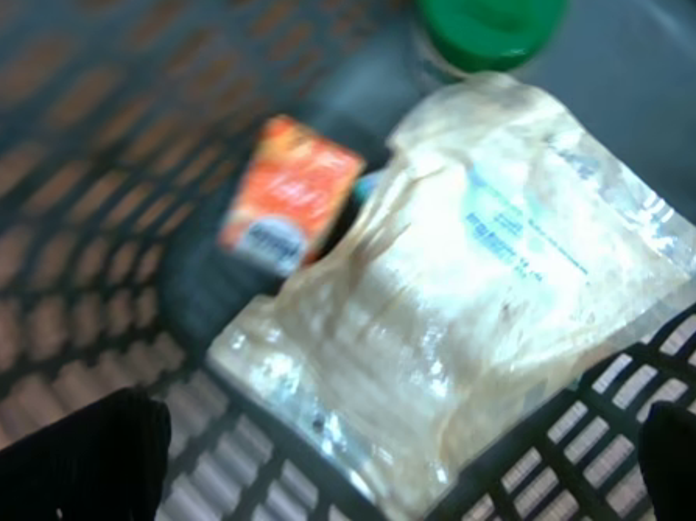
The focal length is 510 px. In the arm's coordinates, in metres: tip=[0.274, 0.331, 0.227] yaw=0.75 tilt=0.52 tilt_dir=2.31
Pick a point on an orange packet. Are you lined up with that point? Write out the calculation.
Orange packet: at (302, 171)
Where the gripper would land: (396, 321)
Error right in the picture ~ -0.052 m
Error up in the picture ~ 0.082 m
Picture right, in the arm's axes = (cos(yaw), sin(yaw)) = (cos(0.75), sin(0.75)) = (0.732, 0.682)
Picture up, in the arm's axes = (-sin(yaw), cos(yaw)) = (-0.682, 0.732)
Move = error right * picture right + error up * picture up = -0.052 * (0.732, 0.682) + 0.082 * (-0.682, 0.732) = (-0.094, 0.025) m
Goal = tip + move = (0.274, 0.331) + (-0.094, 0.025) = (0.180, 0.356) m
Length of the move = sqrt((-0.094)**2 + 0.025**2) = 0.097 m
Lined up (within 0.02 m)? 0.097 >= 0.02, so no
